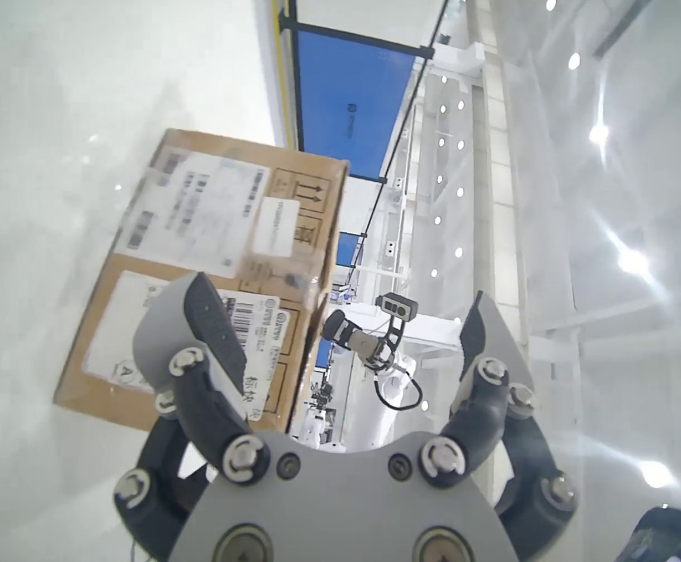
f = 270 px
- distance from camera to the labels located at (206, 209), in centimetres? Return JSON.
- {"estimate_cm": 19.6}
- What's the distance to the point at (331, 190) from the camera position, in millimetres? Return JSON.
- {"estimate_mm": 205}
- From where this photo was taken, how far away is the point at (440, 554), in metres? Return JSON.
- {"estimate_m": 0.044}
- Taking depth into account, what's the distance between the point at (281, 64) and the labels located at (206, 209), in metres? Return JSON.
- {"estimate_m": 2.520}
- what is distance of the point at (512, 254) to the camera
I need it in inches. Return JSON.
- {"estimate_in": 204.9}
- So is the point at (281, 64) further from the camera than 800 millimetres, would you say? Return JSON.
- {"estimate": true}
